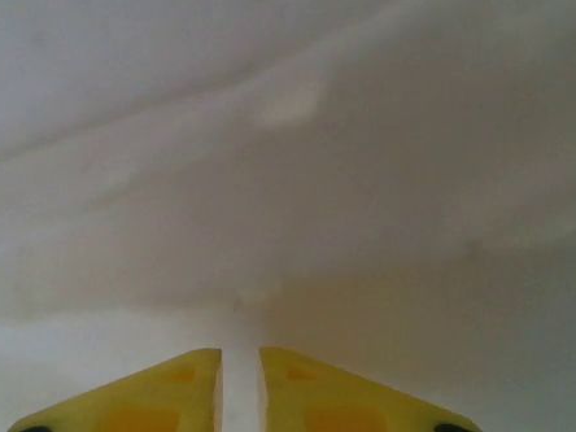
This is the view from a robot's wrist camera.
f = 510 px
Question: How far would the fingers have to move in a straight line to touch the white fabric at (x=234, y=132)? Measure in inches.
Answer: Around 1.8 inches to the white fabric at (x=234, y=132).

